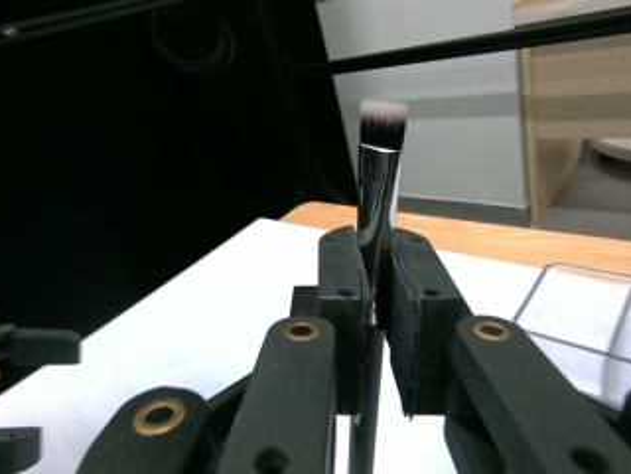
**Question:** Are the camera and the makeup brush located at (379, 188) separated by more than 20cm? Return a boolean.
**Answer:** False

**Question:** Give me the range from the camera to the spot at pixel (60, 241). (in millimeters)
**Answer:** 1213mm.

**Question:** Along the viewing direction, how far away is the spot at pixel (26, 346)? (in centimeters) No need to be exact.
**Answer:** 29cm.

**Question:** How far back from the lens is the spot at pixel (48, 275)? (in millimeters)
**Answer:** 1204mm.

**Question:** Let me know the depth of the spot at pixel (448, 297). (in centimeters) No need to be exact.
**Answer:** 8cm.

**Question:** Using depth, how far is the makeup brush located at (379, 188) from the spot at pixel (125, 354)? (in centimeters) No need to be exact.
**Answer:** 46cm.

